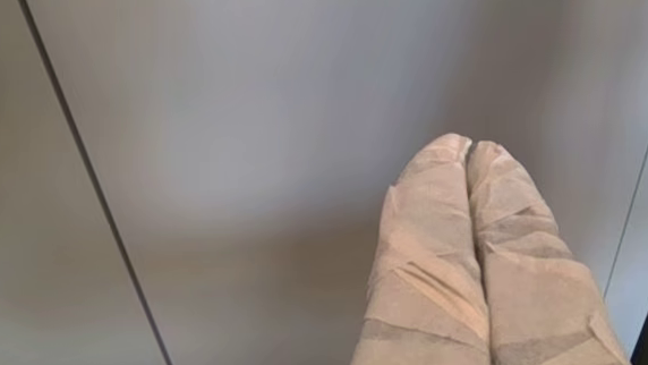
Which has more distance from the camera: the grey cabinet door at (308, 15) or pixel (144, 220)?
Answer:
Pixel (144, 220) is deeper.
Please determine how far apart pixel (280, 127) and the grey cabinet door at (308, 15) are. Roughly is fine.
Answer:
My estimate is 9 centimeters.
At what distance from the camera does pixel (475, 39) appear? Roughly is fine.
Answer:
Approximately 53 centimeters.
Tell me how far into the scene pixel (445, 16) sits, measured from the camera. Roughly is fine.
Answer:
It's about 51 centimeters away.
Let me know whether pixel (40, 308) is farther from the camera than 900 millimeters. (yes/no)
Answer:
No.
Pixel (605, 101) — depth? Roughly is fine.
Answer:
Pixel (605, 101) sits about 59 centimeters away.
